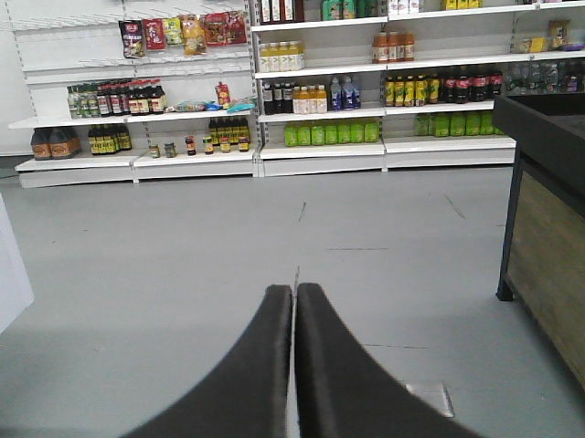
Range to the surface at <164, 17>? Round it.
About 3.3m.
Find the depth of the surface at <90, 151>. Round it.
About 3.7m.
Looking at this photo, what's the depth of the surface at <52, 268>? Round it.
About 2.2m.
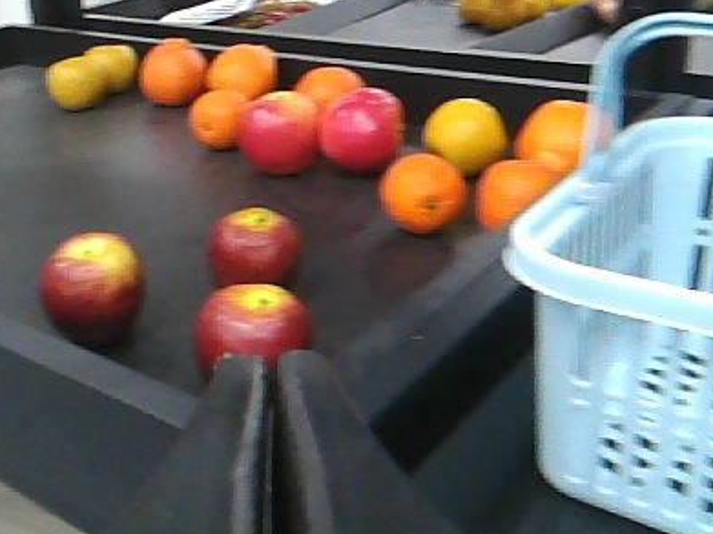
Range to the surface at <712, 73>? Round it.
About 1.1m.
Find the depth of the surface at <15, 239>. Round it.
About 0.9m.
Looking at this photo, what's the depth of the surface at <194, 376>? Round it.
About 0.6m.
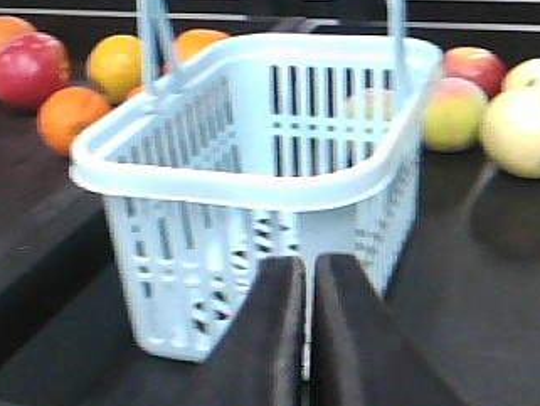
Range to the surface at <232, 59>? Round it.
About 0.7m.
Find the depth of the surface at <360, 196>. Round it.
About 0.5m.
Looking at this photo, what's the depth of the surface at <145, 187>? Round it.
About 0.5m.
